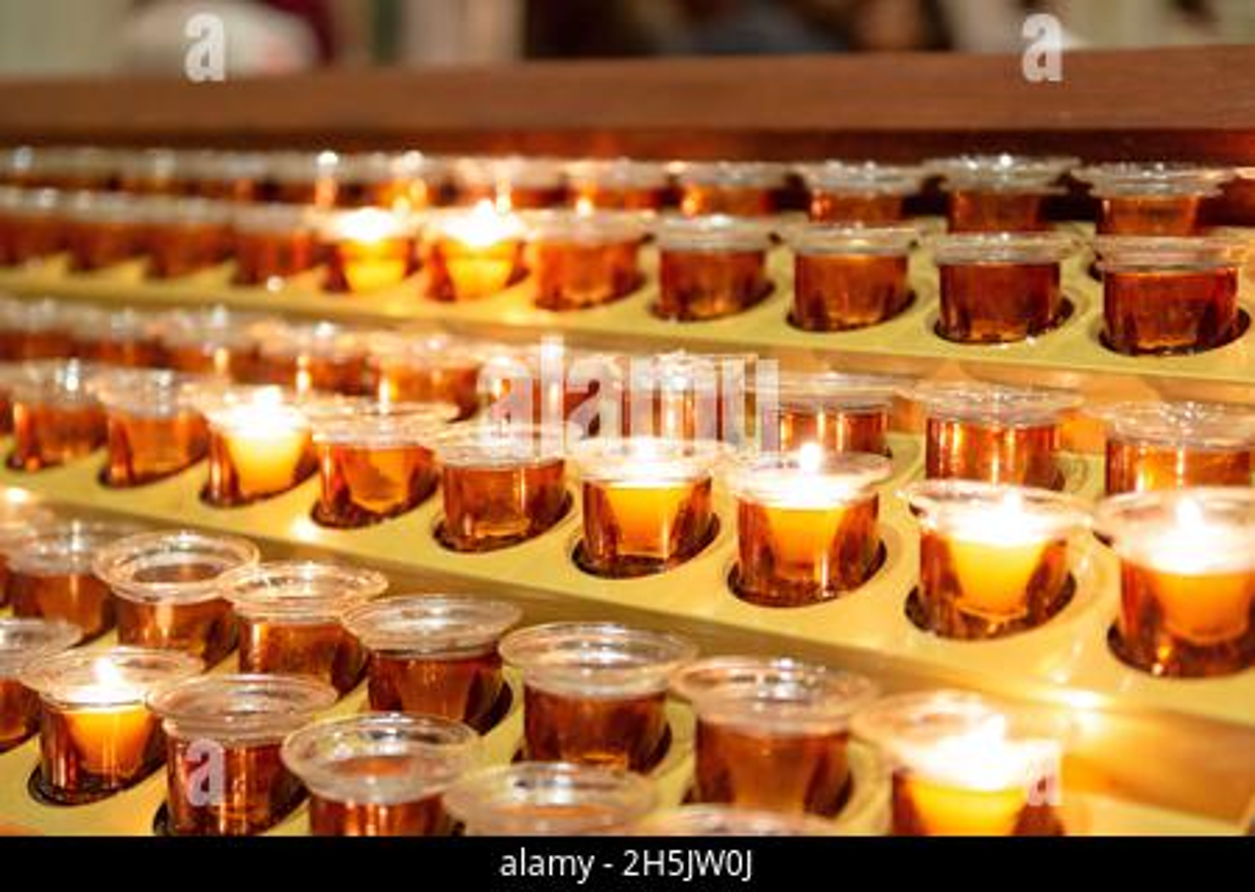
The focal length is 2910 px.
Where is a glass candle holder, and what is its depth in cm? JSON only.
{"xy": [963, 767], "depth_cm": 89.7}
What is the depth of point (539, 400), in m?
1.172
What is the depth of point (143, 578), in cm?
113.5
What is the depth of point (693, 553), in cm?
106.5
